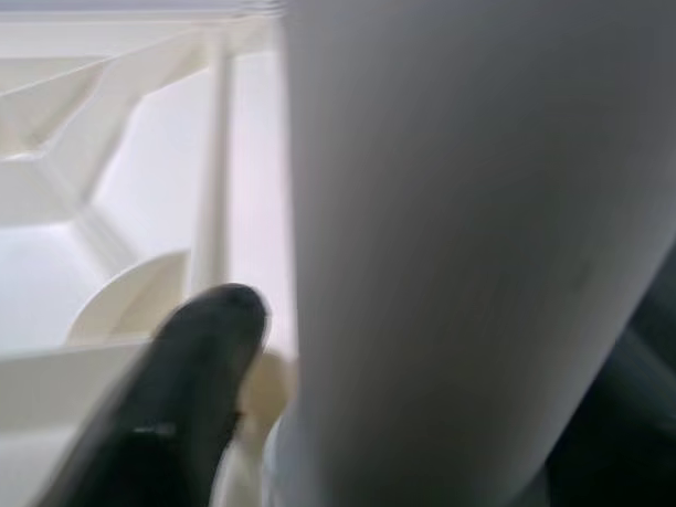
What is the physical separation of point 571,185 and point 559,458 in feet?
0.129

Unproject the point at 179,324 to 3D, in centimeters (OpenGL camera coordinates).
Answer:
(-2.6, -1.1, -7.2)

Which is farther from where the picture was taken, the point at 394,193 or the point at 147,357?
the point at 147,357

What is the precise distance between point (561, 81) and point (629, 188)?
14 millimetres

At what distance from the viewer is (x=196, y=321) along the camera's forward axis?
0.072 metres

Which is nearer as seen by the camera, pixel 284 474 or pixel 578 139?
pixel 578 139

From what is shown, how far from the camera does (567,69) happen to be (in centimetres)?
3.7

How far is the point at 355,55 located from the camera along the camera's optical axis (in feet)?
0.142

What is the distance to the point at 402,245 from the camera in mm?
46

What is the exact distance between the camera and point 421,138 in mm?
41

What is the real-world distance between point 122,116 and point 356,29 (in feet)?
0.877

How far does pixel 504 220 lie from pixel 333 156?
0.75 inches

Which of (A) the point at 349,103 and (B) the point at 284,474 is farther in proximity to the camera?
(B) the point at 284,474

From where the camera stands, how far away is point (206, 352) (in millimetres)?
70

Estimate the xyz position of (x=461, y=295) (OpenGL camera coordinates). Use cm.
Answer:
(1.3, -0.4, -4.7)

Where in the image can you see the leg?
(465, 235)

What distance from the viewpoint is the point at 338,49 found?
1.75 inches

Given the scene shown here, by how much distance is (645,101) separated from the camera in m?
0.038
